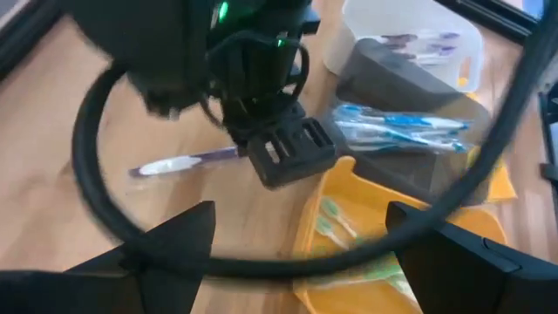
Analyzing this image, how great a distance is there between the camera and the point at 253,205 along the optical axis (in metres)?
0.307

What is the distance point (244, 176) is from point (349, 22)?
256mm

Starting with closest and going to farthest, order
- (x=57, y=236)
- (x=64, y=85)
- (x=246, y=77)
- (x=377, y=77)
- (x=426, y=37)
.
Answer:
(x=246, y=77) → (x=57, y=236) → (x=64, y=85) → (x=377, y=77) → (x=426, y=37)

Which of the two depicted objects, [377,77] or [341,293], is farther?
[377,77]

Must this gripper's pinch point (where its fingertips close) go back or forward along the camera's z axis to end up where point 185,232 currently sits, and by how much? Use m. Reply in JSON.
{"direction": "back", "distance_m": 0.032}

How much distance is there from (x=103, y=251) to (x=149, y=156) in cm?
9.9

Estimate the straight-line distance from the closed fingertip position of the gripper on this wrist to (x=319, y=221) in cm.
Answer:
20.9

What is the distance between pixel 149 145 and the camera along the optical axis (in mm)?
299

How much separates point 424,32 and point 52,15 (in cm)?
47.6

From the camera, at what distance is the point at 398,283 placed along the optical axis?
11.83 inches

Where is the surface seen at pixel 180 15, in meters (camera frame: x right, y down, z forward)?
(-0.032, -0.046, 0.089)

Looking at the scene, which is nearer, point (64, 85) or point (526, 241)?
point (64, 85)

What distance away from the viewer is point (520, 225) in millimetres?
399

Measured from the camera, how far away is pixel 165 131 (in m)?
0.309

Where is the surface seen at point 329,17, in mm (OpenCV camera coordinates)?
(77, -227, 446)

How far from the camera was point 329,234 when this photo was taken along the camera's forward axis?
307 mm

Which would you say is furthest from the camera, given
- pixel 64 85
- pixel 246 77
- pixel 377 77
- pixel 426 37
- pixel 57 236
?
pixel 426 37

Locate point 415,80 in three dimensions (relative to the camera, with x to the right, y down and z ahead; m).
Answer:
(0.168, -0.098, 0.350)

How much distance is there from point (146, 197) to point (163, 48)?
21.2 cm

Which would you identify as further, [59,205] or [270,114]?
[59,205]

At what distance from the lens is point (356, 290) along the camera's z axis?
29.1 centimetres

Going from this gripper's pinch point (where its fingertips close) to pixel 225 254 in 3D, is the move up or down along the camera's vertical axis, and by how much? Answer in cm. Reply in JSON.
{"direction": "down", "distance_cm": 7.5}

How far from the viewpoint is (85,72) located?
1.009ft

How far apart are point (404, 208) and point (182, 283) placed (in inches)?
2.92

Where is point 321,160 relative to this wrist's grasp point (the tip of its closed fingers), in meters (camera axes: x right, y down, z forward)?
(0.016, -0.019, 0.074)

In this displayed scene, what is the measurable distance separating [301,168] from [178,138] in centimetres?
18.5

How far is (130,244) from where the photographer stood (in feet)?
0.219
